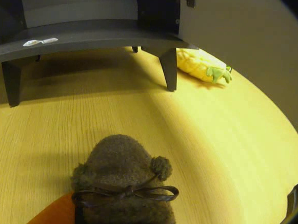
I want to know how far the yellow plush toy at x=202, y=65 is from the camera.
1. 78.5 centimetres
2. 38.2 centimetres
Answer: 2.
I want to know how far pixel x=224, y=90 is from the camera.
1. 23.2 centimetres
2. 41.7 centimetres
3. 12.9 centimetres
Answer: 2.
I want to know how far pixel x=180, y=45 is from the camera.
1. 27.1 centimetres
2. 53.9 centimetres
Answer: 1.
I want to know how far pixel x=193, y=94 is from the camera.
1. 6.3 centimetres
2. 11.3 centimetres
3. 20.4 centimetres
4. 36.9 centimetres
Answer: 4.
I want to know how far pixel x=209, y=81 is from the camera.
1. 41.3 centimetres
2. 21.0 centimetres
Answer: 1.
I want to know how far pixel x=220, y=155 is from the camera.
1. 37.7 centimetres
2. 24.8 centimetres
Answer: 2.
